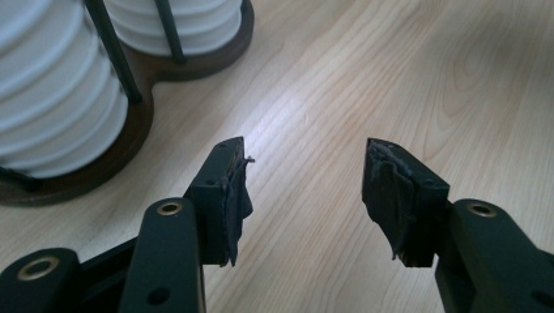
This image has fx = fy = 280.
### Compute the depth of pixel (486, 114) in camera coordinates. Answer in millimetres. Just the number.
214

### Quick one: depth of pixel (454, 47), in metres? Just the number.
0.24

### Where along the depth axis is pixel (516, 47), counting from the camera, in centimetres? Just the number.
25

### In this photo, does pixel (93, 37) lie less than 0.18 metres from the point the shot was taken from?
yep

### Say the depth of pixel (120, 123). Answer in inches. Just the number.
6

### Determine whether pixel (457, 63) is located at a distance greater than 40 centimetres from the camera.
nope

